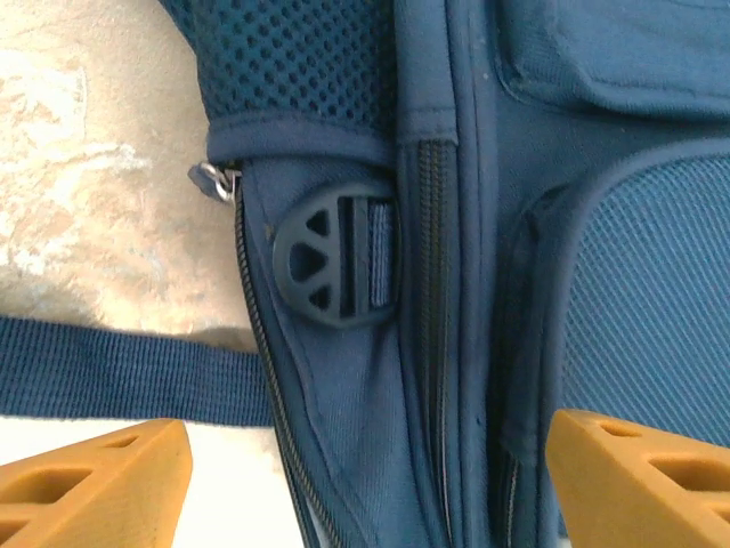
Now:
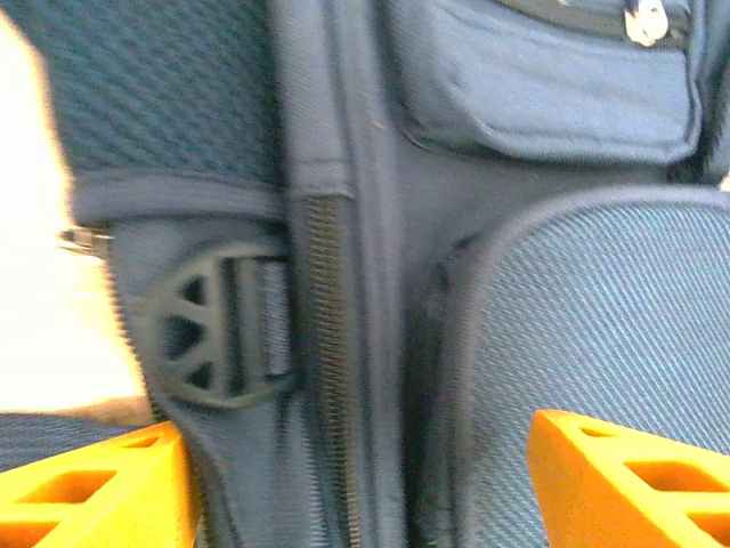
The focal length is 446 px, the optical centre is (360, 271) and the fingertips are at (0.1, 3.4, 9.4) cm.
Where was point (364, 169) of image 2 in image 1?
[469, 117]
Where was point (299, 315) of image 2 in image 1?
[402, 253]
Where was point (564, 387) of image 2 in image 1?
[648, 333]
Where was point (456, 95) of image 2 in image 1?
[563, 46]
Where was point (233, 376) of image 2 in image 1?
[344, 301]
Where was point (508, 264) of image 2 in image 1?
[603, 210]
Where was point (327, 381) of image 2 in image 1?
[426, 313]
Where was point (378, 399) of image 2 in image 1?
[471, 333]
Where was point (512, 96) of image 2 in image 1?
[616, 48]
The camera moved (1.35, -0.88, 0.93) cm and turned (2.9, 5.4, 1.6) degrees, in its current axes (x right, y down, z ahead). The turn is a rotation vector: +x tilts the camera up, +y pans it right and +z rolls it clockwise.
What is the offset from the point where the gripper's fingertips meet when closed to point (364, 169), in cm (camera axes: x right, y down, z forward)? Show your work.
In image 1: (469, 117)
Lens distortion: small
Corrected for the turn = (469, 117) rotated by (-2.9, -5.4, -1.6) degrees = (420, 142)
Parallax in x = 420 - 364 = 56 px
Pixels from centre = 420 - 360 = 60 px
Depth = (focal length * move right - pixels from centre * move ahead) / parallax = (446 * 1.35 - 60 * 0.93) / 56 = (602.1 - 55.8) / 56 = 546.3 / 56 = 9.8 cm
Right of the camera = (x - centre x) * depth / focal length = (364 - 360) * 9.8 / 446 = 0.1 cm
Down from the camera = (y - centre y) * depth / focal length = (169 - 271) * 9.8 / 446 = -2.2 cm
From the fingertips = (right, down, depth) - fingertips = (0.1, -2.2, 9.8) - (0.1, 3.4, 9.4) = (0.0, -5.6, 0.4) cm
Between the fingers? no
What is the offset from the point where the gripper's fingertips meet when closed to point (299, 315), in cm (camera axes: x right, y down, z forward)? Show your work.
In image 1: (402, 253)
Lens distortion: small
Corrected for the turn = (402, 253) rotated by (-2.9, -5.4, -1.6) degrees = (360, 275)
Parallax in x = 360 - 299 = 61 px
Pixels from centre = 360 - 360 = 0 px
Depth = (focal length * move right - pixels from centre * move ahead) / parallax = (446 * 1.35 - 0 * 0.93) / 61 = (602.1 - 0) / 61 = 602.1 / 61 = 9.9 cm
Right of the camera = (x - centre x) * depth / focal length = (299 - 360) * 9.9 / 446 = -1.4 cm
Down from the camera = (y - centre y) * depth / focal length = (315 - 271) * 9.9 / 446 = 1.0 cm
From the fingertips = (right, down, depth) - fingertips = (-1.4, 1.0, 9.9) - (0.1, 3.4, 9.4) = (-1.5, -2.4, 0.5) cm
Between the fingers? no
